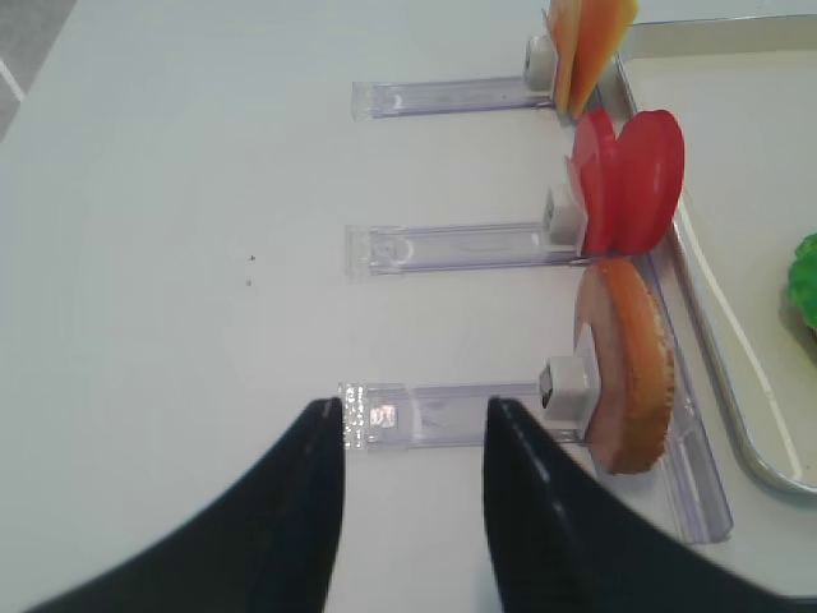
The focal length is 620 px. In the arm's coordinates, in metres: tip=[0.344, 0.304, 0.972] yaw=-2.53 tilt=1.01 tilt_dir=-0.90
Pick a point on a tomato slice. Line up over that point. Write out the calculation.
Tomato slice: at (594, 158)
Where the gripper would land: (453, 603)
Gap right in the picture ~ 0.089 m
Gap up in the picture ~ 0.199 m
Picture right, in the arm's axes = (cos(yaw), sin(yaw)) = (cos(-2.53), sin(-2.53)) = (-0.819, -0.574)
Picture up, in the arm's axes = (-sin(yaw), cos(yaw)) = (0.574, -0.819)
Move = gap right * picture right + gap up * picture up = 0.089 * (-0.819, -0.574) + 0.199 * (0.574, -0.819) = (0.041, -0.214) m
New position = tip + move = (0.344, 0.304) + (0.041, -0.214) = (0.385, 0.090) m
Distance to move = sqrt(0.041**2 + (-0.214)**2) = 0.218 m
Lined up already (within 0.02 m)? 0.218 >= 0.02, so no
